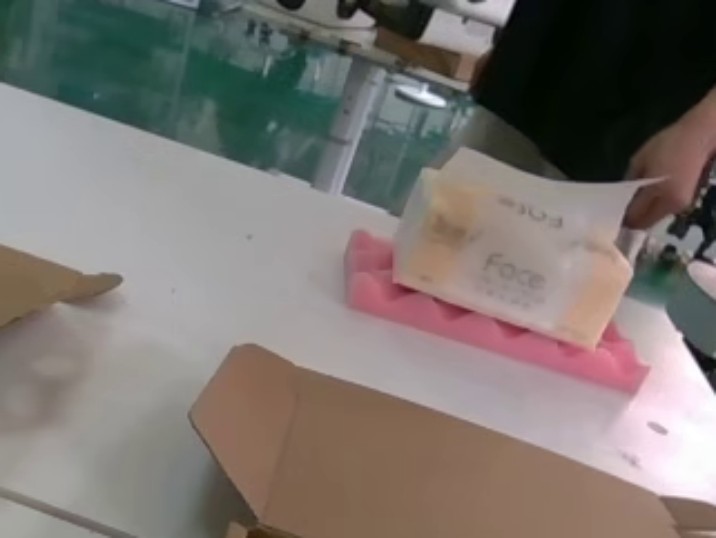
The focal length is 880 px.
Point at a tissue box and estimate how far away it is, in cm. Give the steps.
Position in the image: (507, 244)
Endpoints: (412, 200), (632, 273)
Apparent size = √((632 - 412)² + (273 - 200)²) = 232 px
Physical size ≈ 16.6 cm
Distance from the camera = focal length · physical size / apparent size = 880 · 16.6 / 232 = 63.0 cm
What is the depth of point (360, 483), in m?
0.405
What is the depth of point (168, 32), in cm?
562.6
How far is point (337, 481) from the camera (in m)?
0.401
